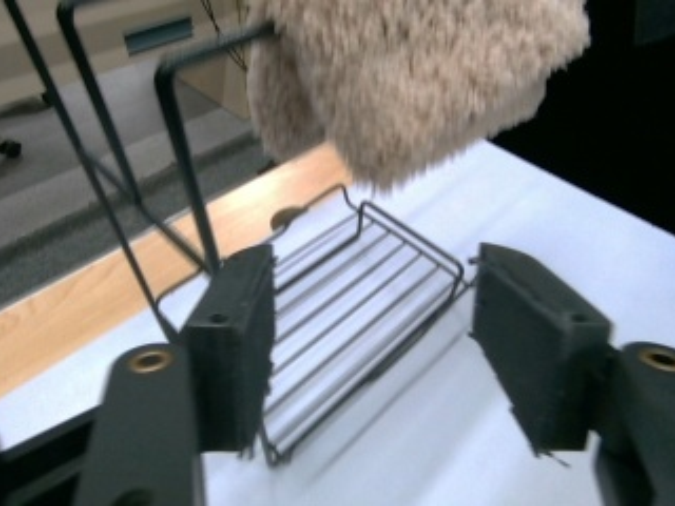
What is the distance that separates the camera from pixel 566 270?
1.388 ft

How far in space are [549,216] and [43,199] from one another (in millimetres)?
1411

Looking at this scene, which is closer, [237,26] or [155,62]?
[237,26]

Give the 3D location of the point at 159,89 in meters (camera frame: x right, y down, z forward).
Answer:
(-0.041, -0.037, 0.103)

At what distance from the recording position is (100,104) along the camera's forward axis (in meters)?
0.146

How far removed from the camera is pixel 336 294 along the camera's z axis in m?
0.391

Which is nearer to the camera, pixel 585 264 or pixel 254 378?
pixel 254 378

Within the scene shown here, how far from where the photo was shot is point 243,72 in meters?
1.553

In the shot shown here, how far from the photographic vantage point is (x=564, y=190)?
0.505 m

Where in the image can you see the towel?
(408,72)

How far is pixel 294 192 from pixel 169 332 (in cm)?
24.3

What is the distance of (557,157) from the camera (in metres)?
1.275

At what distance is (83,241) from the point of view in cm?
124.5

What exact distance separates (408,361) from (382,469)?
0.083m

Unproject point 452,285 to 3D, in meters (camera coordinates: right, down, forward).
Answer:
(0.100, 0.028, 0.403)

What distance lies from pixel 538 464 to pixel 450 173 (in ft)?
1.025

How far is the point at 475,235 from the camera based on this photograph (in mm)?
450

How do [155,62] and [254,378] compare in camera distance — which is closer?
[254,378]
